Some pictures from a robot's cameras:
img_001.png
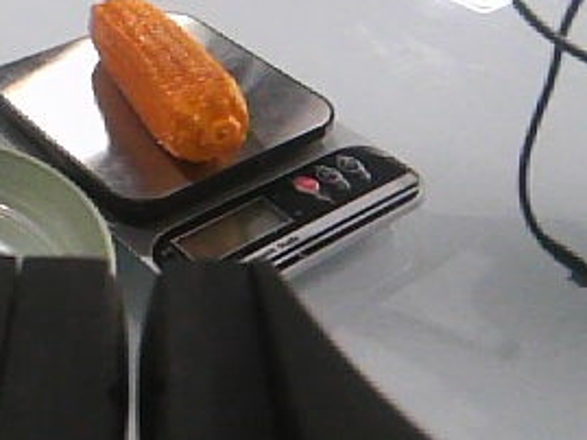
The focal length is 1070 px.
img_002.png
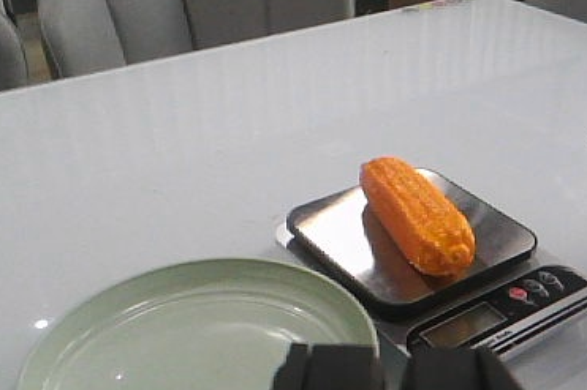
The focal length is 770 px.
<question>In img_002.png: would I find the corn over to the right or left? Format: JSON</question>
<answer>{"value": "right"}</answer>
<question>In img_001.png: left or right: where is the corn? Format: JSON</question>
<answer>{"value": "left"}</answer>
